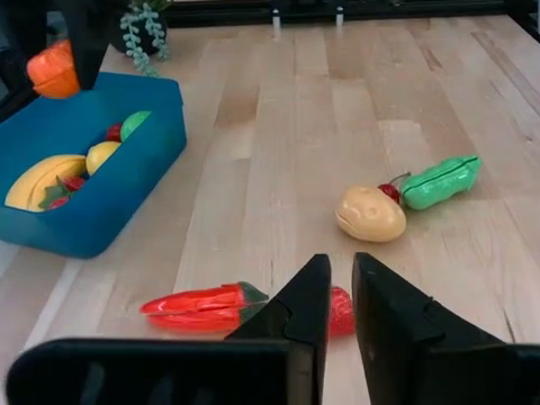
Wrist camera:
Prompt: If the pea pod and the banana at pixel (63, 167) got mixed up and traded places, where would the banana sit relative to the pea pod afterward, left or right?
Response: Right.

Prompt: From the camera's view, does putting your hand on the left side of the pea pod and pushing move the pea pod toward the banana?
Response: No.

